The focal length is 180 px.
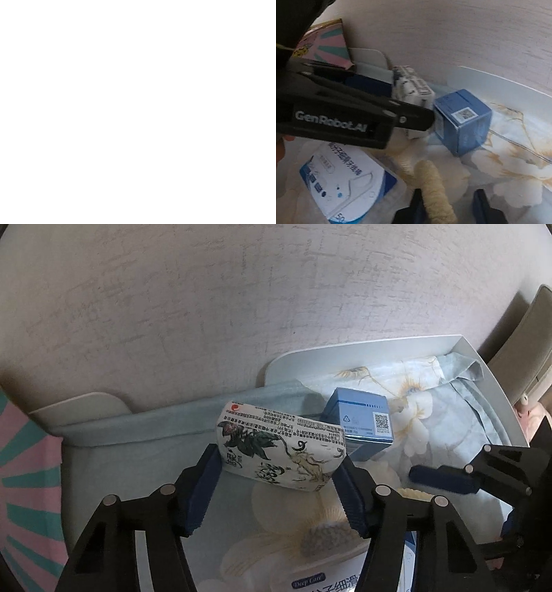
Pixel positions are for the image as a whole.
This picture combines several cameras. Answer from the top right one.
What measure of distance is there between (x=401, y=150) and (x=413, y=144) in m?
0.013

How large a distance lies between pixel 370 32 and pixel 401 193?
24.6 centimetres

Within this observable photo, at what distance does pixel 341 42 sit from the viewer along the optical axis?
0.288m

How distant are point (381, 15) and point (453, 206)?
0.257 m

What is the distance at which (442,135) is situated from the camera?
0.167m

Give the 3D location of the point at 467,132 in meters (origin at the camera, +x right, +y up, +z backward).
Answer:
(0.044, -0.016, -0.145)

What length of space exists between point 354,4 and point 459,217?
0.331 m

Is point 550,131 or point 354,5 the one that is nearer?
point 550,131

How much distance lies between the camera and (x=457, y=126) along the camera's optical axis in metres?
0.140

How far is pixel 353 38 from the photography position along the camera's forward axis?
0.308 m

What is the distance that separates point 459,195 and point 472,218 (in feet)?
0.069

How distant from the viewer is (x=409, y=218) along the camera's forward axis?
88 millimetres

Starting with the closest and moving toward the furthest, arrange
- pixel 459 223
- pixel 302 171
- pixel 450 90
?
pixel 459 223
pixel 302 171
pixel 450 90

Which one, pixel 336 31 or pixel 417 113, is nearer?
pixel 417 113

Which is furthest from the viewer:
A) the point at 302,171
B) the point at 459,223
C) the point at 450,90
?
the point at 450,90

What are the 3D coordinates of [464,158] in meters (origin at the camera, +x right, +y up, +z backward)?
(0.045, -0.041, -0.156)

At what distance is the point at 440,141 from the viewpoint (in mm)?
176

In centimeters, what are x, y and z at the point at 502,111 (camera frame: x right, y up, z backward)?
(9.7, 0.3, -18.7)

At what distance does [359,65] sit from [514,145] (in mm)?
287

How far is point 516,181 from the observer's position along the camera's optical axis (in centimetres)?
12.9

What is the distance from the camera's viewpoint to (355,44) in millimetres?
312

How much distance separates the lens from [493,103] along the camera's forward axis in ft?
0.650
